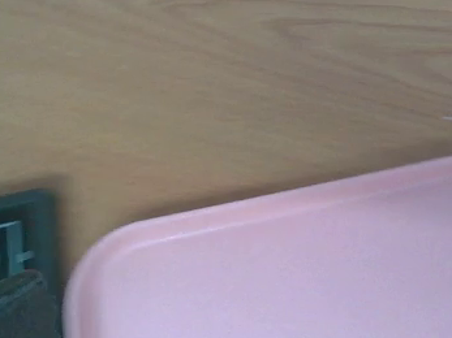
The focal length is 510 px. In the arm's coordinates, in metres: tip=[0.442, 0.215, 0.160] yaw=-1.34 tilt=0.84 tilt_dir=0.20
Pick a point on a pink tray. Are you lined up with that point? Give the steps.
Pink tray: pixel (364, 308)
Going straight down, the gripper lands at: (294, 329)
Error right in the image ≈ 0.032 m
Error up in the image ≈ 0.009 m
Image right, in the arm's axes = (cos(yaw), sin(yaw)) = (cos(-1.34), sin(-1.34)) = (0.229, -0.973)
Image up, in the arm's axes = (-sin(yaw), cos(yaw)) = (0.973, 0.229)
Move = error right × image right + error up × image up = 0.032 × (0.229, -0.973) + 0.009 × (0.973, 0.229) = (0.016, -0.029) m
New position = tip + move = (0.442, 0.215) + (0.016, -0.029) = (0.458, 0.186) m
Distance to move = √(0.016² + (-0.029)²) = 0.033 m
Lined up (within 0.02 m)? 0.033 ≥ 0.02, so no
